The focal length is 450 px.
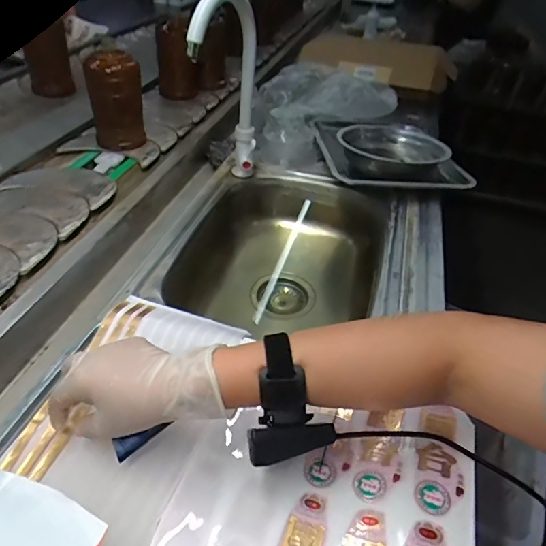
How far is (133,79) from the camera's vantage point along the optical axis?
785 mm

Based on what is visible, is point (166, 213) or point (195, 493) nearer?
point (195, 493)

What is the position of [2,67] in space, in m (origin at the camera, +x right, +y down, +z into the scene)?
(-0.691, -0.524, 1.157)

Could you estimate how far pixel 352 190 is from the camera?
2.631 feet

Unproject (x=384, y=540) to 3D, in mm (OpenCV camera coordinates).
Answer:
(88, 213, 360)

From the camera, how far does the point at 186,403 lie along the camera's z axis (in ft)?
1.150

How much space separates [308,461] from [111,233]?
0.411 metres

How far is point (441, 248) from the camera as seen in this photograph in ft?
2.202

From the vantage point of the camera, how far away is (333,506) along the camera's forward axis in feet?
1.271

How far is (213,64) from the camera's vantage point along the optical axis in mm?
1086

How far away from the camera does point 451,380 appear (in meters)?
0.333

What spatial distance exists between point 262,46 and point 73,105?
635 mm

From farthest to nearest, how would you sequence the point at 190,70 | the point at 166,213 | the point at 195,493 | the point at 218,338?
1. the point at 190,70
2. the point at 166,213
3. the point at 218,338
4. the point at 195,493

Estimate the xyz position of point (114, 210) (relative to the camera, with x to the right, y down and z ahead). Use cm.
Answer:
(-24.0, -9.5, 68.6)

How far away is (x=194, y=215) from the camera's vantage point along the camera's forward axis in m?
0.726

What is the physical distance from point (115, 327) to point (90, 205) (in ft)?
0.804

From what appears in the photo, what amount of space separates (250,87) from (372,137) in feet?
0.835

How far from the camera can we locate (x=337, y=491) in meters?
0.397

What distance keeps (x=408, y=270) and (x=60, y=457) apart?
0.480 meters

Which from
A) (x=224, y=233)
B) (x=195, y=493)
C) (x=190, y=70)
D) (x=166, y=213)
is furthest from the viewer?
(x=190, y=70)

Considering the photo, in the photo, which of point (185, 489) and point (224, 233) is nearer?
point (185, 489)

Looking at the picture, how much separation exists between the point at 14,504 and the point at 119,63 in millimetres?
707

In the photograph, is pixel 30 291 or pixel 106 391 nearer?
pixel 106 391
